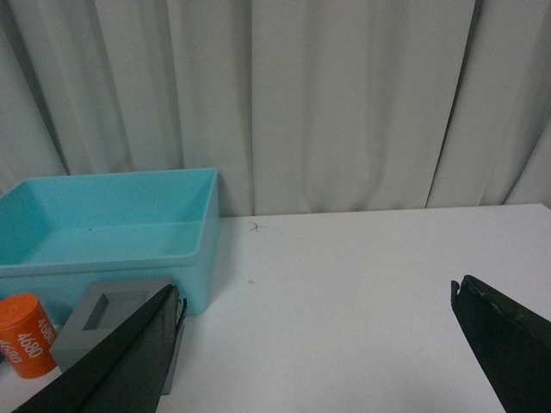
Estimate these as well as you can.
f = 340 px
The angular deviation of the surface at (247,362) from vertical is 90°.
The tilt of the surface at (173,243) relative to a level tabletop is 1°.
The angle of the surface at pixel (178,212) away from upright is 1°.
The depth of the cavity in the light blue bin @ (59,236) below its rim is 10 cm.
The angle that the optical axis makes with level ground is 31°.
